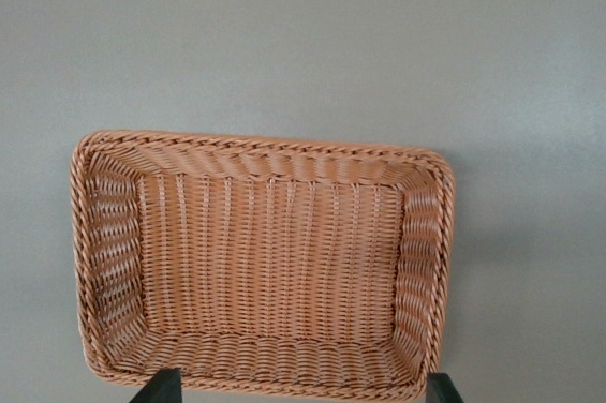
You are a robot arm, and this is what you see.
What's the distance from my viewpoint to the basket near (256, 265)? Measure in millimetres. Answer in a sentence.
The range from the camera to the basket near (256, 265) is 440 millimetres.
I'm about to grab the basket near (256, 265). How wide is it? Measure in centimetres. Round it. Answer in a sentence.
From the image, the width of the basket near (256, 265) is estimated at 24 centimetres.
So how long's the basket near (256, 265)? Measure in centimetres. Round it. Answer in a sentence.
Physically, the basket near (256, 265) is about 34 centimetres in length.
